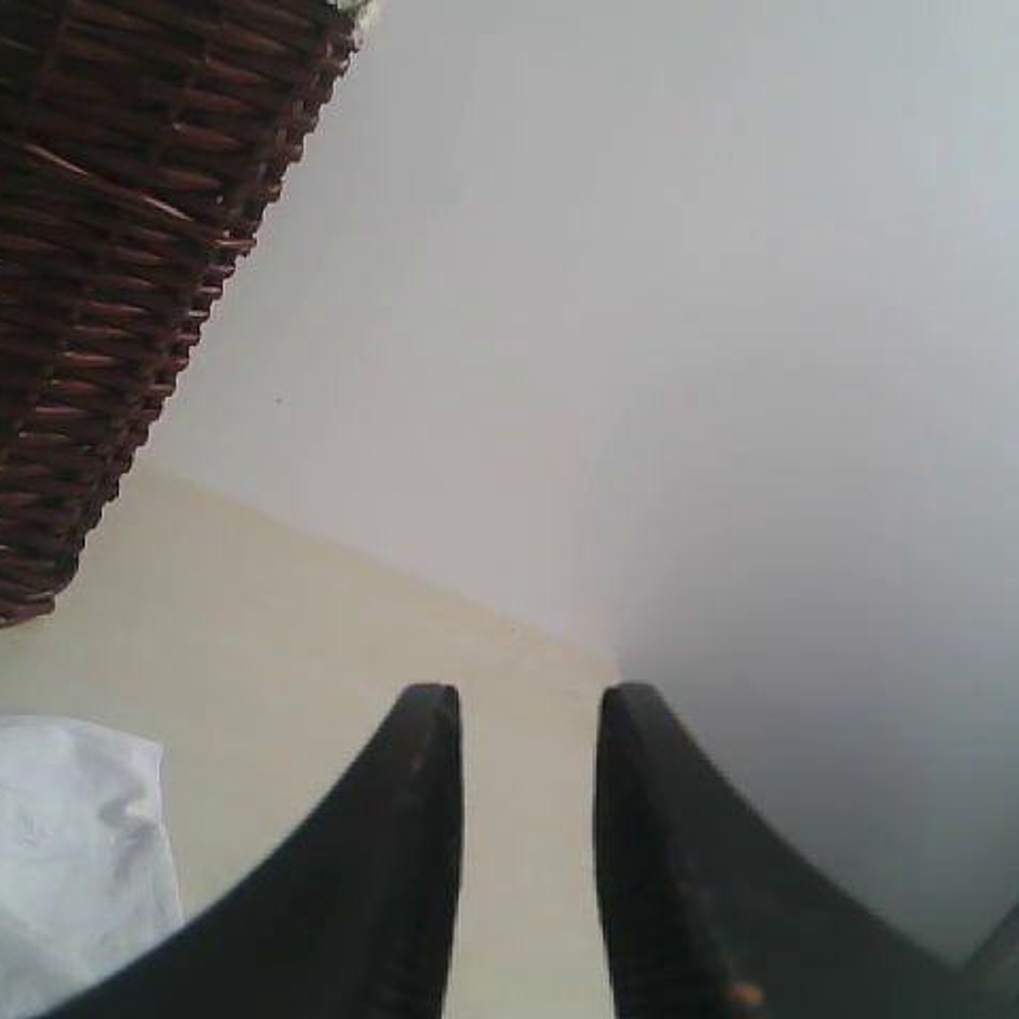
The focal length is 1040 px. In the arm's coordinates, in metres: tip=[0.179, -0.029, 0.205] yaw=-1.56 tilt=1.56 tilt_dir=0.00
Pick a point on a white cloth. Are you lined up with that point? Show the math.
White cloth: at (11, 871)
Where the gripper would land, going straight down: below the image
Gap right in the image ≈ -0.056 m
Gap up in the image ≈ 0.183 m
Image right, in the arm's axes = (cos(yaw), sin(yaw)) = (cos(-1.56), sin(-1.56)) = (0.011, -1.000)
Image up, in the arm's axes = (-sin(yaw), cos(yaw)) = (1.000, 0.011)
Move = gap right × image right + gap up × image up = -0.056 × (0.011, -1.000) + 0.183 × (1.000, 0.011) = (0.182, 0.058) m
Goal = tip + move = (0.179, -0.029) + (0.182, 0.058) = (0.361, 0.029) m
Distance to move = √(0.182² + 0.058²) = 0.191 m
Lined up (within 0.02 m)? 0.191 ≥ 0.02, so no
